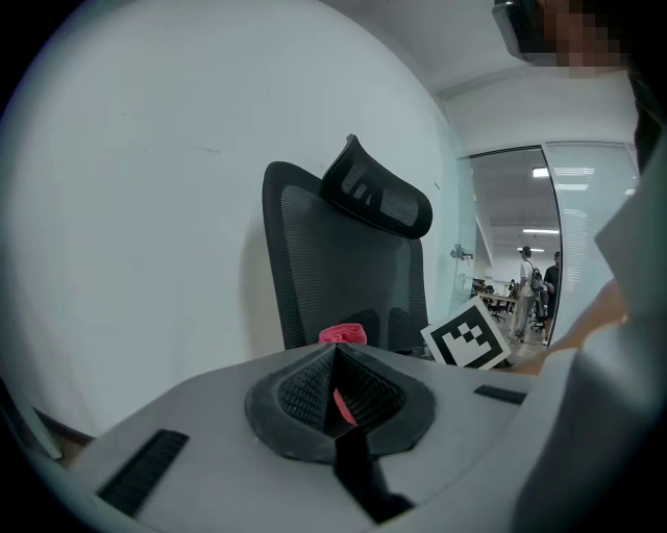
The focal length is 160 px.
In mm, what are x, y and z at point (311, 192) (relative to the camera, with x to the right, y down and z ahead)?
(-44, -144, 288)

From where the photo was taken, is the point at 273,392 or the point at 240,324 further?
the point at 240,324

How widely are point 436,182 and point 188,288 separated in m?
1.220

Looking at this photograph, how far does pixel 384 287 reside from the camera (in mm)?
349

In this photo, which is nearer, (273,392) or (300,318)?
(273,392)

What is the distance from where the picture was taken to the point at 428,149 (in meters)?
0.770

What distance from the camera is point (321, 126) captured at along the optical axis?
1.214 feet

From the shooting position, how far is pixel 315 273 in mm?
258

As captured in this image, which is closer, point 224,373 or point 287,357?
point 224,373

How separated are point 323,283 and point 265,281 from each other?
14.6 cm

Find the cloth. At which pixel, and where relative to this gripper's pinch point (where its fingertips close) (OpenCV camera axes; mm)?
(343, 334), offset (5, 44, 100)

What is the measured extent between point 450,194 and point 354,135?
113.5 centimetres

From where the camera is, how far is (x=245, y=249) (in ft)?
0.981

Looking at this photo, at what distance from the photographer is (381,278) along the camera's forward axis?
0.352m

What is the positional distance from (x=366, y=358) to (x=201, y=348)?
35.6 cm

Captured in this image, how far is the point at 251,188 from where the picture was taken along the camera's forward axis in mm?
294

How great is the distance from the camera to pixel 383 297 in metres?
0.340

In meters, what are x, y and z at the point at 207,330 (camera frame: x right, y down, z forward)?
(-0.258, 0.133, 0.258)
